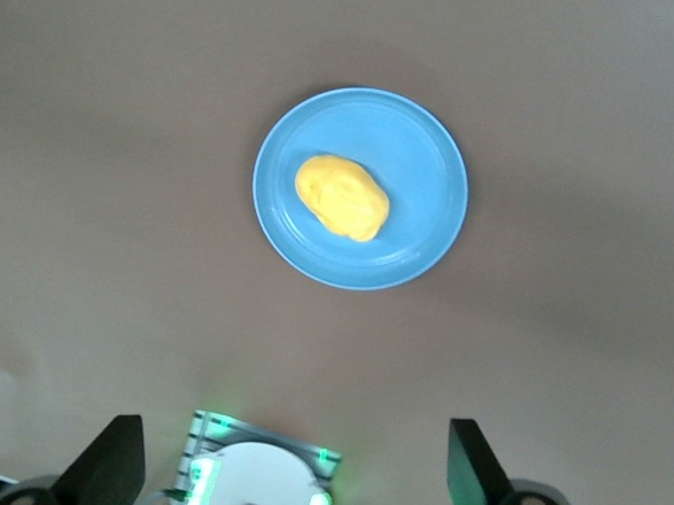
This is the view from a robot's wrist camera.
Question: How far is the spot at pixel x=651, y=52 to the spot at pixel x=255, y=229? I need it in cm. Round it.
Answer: 38

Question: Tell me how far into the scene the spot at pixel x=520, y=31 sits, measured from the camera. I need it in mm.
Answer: 418

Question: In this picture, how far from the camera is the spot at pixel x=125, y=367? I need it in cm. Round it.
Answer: 63

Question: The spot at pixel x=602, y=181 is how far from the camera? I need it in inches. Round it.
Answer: 18

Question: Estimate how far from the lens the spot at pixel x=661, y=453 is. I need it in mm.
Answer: 592

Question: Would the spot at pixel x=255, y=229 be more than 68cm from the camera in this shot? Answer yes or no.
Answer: No.

